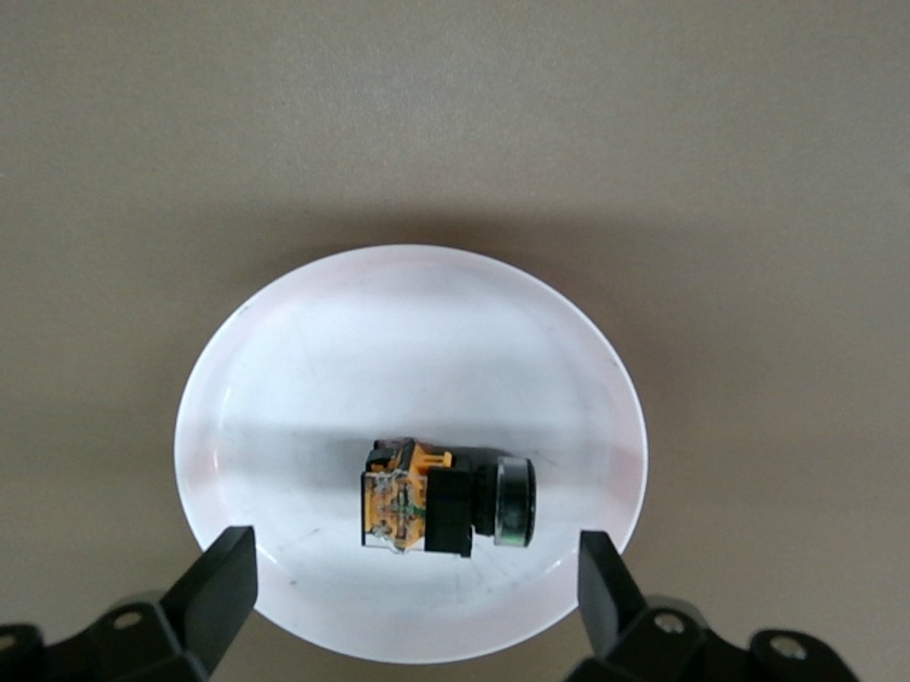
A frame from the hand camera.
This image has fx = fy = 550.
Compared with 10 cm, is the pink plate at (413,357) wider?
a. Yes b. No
a
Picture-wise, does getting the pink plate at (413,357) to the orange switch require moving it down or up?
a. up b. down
b
